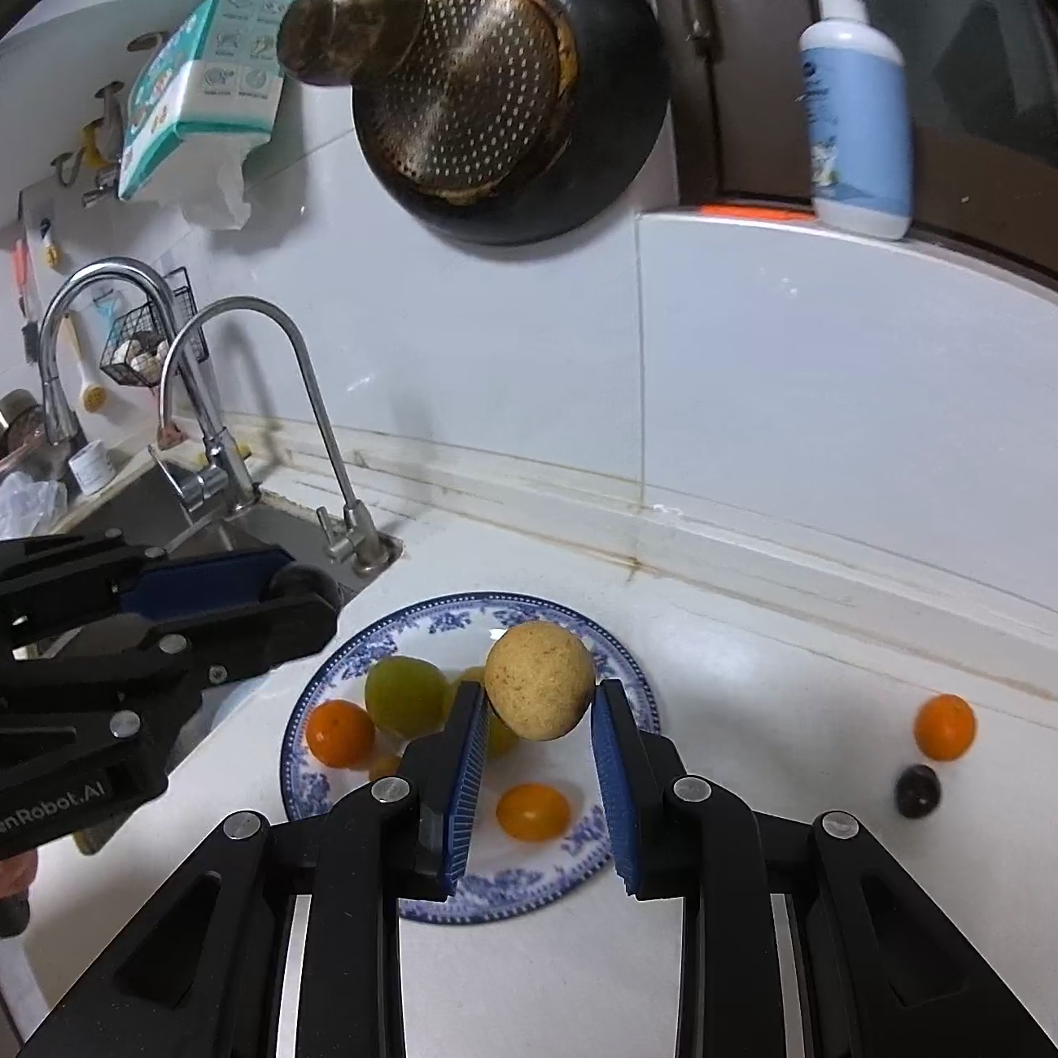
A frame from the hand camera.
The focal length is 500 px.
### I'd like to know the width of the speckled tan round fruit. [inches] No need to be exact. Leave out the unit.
1

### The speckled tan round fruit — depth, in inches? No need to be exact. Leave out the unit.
4

